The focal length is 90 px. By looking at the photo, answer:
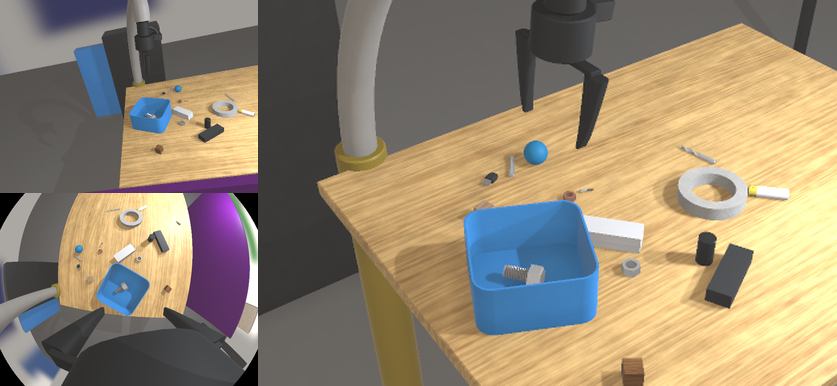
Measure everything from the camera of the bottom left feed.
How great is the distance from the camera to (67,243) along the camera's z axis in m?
0.38

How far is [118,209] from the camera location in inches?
13.47

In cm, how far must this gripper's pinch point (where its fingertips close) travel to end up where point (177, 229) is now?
50.1

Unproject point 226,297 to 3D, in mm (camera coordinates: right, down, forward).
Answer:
(542, 44, 273)

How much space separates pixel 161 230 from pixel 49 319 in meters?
2.86

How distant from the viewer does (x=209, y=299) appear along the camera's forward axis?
42.1cm

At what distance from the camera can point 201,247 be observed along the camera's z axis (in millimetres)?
480

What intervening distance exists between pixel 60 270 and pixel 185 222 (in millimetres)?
811

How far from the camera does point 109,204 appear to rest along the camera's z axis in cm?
33.2

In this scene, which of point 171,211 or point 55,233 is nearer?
point 171,211

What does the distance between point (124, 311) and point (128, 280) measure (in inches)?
5.79

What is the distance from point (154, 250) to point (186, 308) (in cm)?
155.4

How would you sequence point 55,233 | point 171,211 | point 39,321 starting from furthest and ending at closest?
point 55,233 > point 39,321 > point 171,211

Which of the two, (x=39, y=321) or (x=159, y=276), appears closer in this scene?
(x=159, y=276)

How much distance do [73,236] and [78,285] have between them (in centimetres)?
29.6

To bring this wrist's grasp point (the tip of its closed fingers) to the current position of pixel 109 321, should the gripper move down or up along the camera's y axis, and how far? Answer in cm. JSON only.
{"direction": "down", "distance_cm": 56.0}

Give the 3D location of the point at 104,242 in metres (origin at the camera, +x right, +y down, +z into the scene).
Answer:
(-0.123, -0.235, 0.384)

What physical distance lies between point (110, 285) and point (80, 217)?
468mm

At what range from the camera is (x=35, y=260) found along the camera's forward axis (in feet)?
4.28

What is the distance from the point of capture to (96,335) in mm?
1604

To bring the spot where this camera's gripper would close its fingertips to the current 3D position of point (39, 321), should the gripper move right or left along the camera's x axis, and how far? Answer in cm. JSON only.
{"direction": "left", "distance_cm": 158.9}

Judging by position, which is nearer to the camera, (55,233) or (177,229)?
(177,229)

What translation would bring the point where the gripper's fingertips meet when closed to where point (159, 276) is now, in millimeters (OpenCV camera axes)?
(140, -97, 277)

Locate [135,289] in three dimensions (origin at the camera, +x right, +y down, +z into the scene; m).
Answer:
(0.030, 0.001, 0.424)

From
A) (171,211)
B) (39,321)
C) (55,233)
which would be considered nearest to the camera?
(171,211)

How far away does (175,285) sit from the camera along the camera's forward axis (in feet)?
1.37

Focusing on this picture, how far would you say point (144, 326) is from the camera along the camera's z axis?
1523 mm
